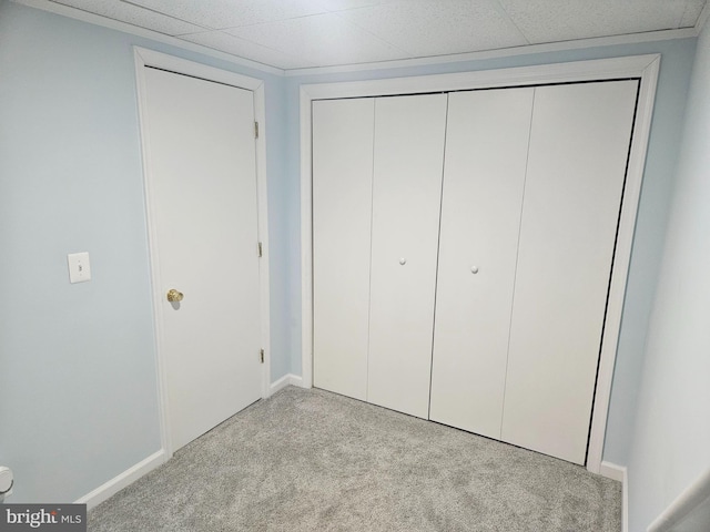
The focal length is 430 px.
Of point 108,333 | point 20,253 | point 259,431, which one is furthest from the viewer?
point 259,431

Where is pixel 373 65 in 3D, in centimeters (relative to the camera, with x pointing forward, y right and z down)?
(254, 11, -118)

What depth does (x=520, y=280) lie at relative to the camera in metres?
2.34

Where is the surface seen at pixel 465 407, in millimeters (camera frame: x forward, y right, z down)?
(2648, 677, 867)

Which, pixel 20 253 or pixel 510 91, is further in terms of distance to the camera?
pixel 510 91

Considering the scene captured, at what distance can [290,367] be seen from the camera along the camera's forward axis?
3.26 m

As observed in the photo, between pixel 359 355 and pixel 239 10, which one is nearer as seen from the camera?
pixel 239 10

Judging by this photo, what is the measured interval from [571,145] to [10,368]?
2.62 m

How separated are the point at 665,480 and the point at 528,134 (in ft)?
5.26

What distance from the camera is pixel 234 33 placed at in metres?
2.01

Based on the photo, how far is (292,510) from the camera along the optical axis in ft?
6.68

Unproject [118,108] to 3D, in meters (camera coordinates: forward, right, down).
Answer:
(1.92, -1.05, -0.70)

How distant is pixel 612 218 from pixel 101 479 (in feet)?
9.00

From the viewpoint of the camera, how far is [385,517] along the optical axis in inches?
78.9

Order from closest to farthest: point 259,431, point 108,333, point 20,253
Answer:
point 20,253, point 108,333, point 259,431

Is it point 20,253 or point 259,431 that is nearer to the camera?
point 20,253

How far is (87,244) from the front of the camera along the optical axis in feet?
6.12

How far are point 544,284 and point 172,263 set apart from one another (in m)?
1.96

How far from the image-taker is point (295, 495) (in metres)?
2.13

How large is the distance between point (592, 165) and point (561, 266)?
1.69 feet

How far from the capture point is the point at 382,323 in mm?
2844

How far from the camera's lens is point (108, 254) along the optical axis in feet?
6.42

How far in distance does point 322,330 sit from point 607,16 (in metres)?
2.36
